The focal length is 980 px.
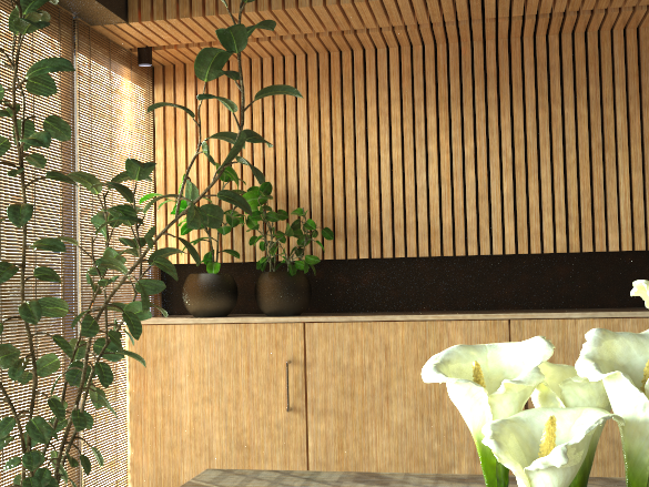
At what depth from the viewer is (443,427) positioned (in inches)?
235

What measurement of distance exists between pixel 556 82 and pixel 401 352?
6.77ft

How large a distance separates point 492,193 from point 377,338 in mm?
1304

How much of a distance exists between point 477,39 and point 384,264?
1.63 metres

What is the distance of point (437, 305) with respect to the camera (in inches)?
267

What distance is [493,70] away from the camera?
21.6 ft

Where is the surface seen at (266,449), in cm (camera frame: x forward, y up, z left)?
(613, -129, 36)

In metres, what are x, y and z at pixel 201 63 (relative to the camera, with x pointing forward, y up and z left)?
(4.18, 0.77, 0.53)

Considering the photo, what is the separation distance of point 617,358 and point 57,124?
3.72 m

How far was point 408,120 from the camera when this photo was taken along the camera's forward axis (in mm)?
6671

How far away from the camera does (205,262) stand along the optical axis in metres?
6.73

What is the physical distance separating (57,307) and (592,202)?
359cm

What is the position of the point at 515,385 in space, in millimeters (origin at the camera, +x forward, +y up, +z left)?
(828, -118, -157)

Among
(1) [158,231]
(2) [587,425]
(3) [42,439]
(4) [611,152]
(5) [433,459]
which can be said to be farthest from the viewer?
(1) [158,231]

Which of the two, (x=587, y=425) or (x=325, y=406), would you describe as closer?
(x=587, y=425)

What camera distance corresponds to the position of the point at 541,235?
6.70m

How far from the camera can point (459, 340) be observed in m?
5.96

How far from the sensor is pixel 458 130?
6.61 metres

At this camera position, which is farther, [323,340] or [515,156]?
[515,156]

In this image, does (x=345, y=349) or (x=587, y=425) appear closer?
(x=587, y=425)

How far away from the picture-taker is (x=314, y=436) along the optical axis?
6.08 m

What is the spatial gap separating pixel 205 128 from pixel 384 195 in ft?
4.44

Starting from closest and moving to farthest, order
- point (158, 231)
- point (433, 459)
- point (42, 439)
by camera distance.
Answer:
point (42, 439)
point (433, 459)
point (158, 231)
